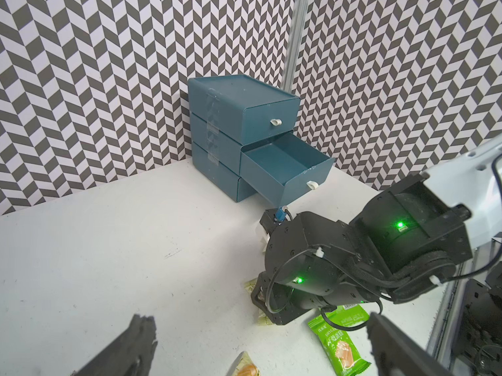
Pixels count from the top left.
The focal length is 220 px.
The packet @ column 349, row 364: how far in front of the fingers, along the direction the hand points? 11.8 centimeters
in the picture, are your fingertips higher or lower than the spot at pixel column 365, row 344 higher
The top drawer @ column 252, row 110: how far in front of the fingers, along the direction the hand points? 41.7 centimeters
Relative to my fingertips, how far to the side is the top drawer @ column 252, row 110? 1.3 centimeters to the right
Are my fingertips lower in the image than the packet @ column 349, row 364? no
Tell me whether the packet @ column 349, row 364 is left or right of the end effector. right
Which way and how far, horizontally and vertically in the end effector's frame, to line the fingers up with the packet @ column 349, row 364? 14.6 centimeters to the right; 26.4 centimeters down
